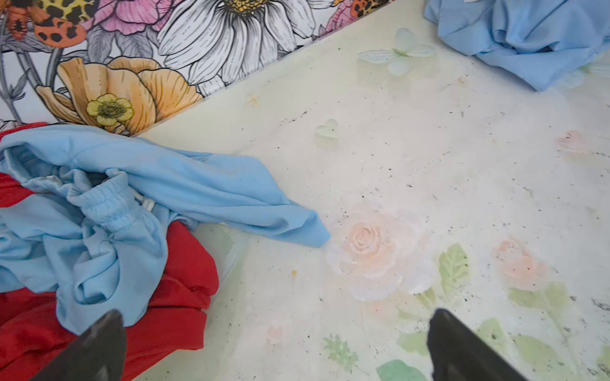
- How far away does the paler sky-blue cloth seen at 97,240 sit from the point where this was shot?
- Somewhere near 9.7 inches.
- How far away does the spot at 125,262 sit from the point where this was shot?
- Somewhere near 9.4 inches.
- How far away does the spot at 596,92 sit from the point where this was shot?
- Somewhere near 17.1 inches.
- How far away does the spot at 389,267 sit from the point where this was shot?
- Somewhere near 13.8 inches.
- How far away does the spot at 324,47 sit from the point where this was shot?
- Somewhere near 20.9 inches.
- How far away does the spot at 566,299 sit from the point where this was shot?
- Somewhere near 12.8 inches.
